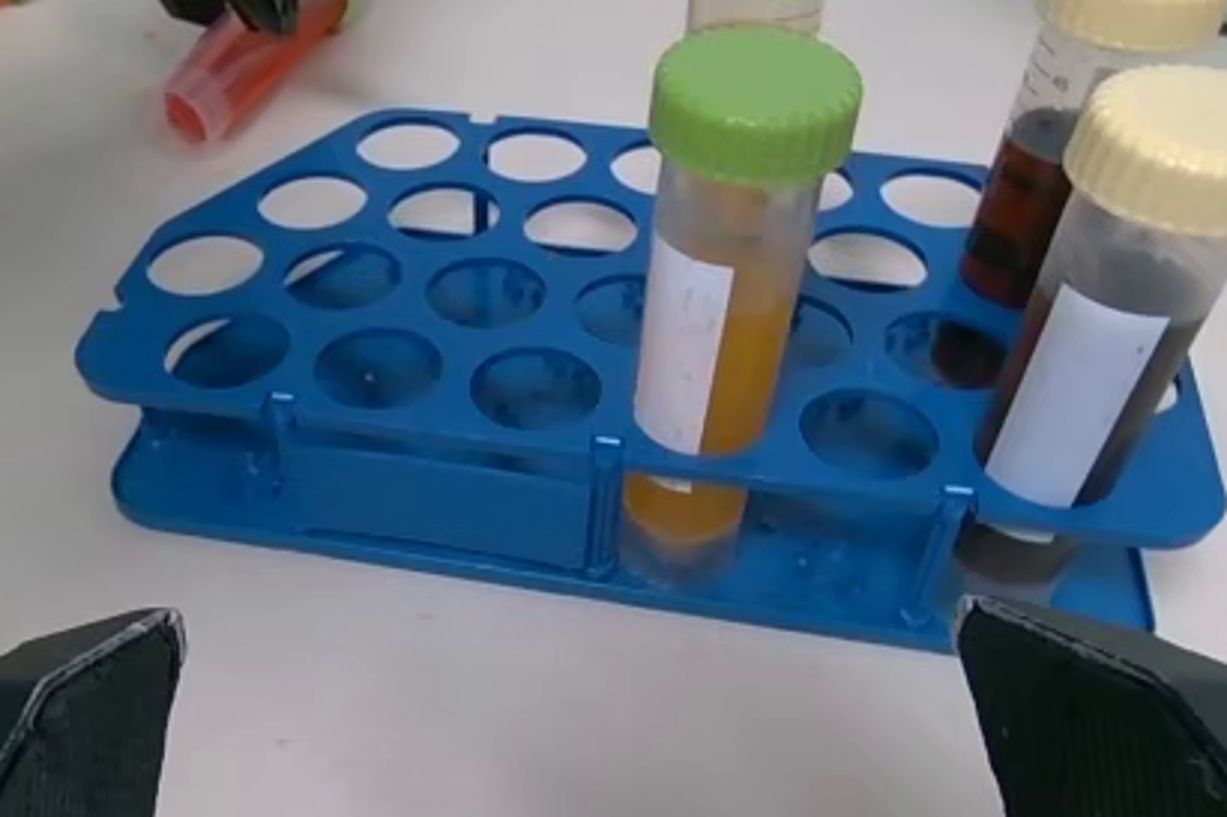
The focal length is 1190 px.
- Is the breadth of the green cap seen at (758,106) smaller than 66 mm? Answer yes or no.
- Yes.
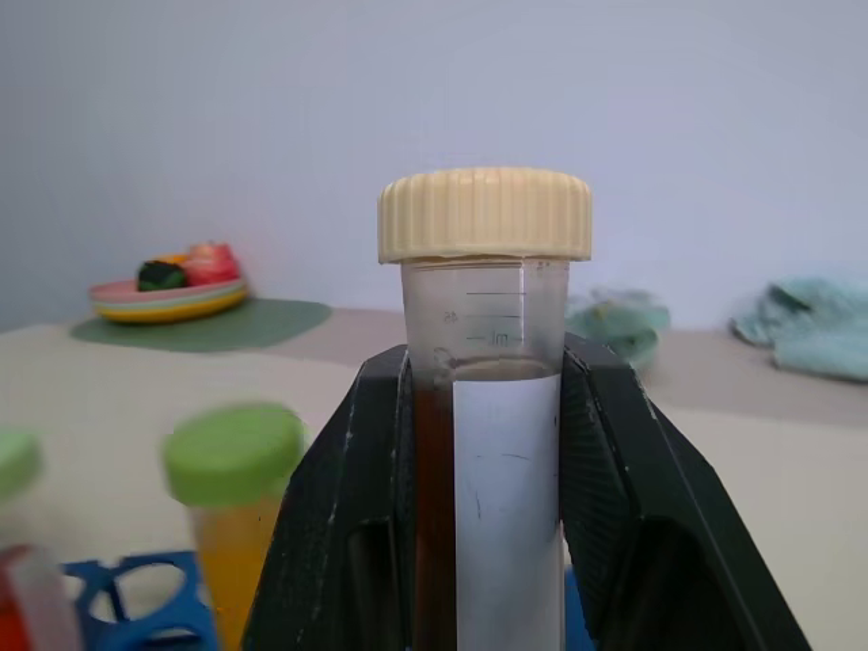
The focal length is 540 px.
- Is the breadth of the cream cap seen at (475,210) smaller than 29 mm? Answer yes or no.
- Yes.
